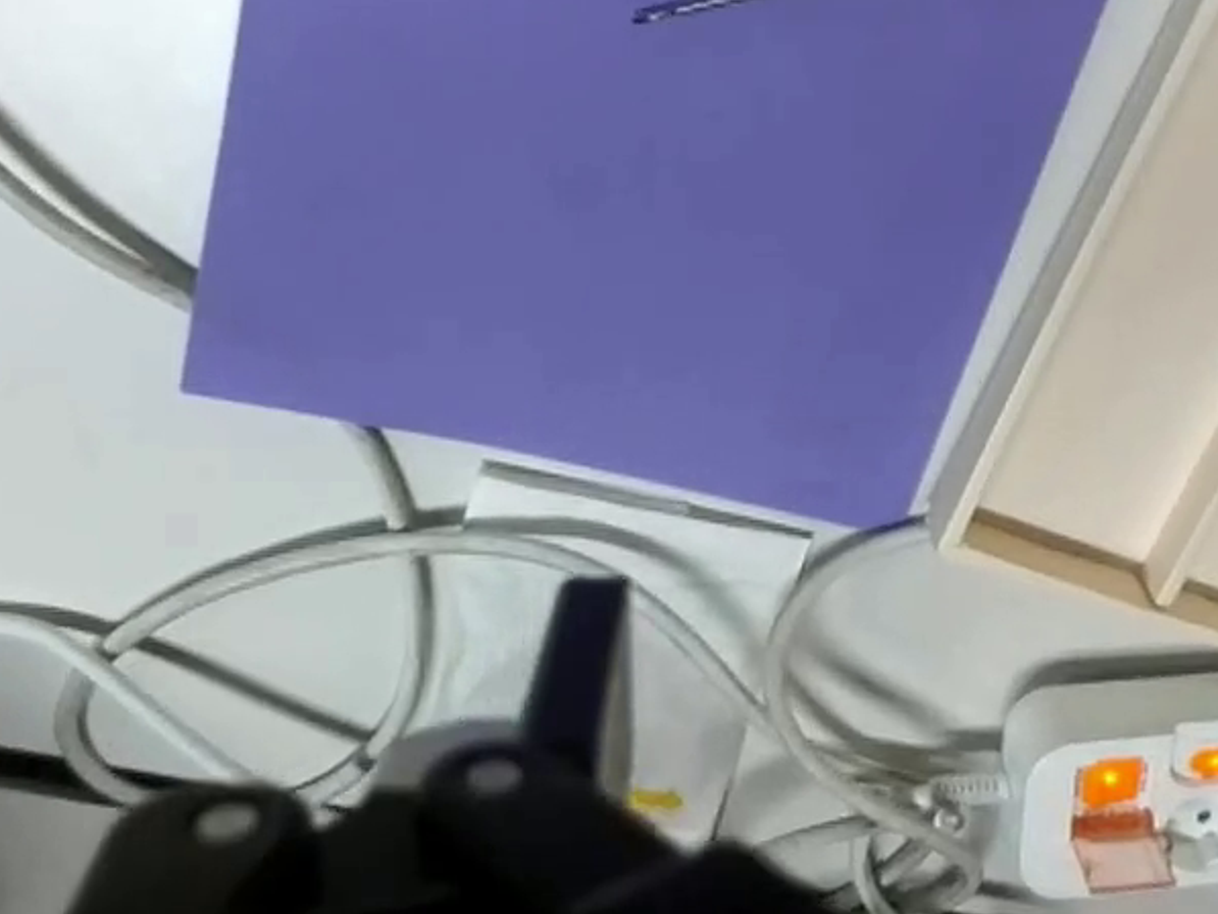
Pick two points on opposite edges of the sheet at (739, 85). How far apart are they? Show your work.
Actual span ≈ 25.9 cm
Endpoints: (242, 11), (1053, 133)
Apparent span = √((1053 - 242)² + (133 - 11)²) = 820 px
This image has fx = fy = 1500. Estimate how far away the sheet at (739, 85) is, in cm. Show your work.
Distance from the camera = focal length · actual span / apparent span = 1500 · 25.9 / 820 = 47.4 cm
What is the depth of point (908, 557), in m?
0.567
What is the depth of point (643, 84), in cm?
47.7
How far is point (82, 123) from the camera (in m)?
0.470
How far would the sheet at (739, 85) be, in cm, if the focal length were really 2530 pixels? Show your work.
Distance from the camera = focal length · actual span / apparent span = 2530 · 25.9 / 820 = 79.9 cm
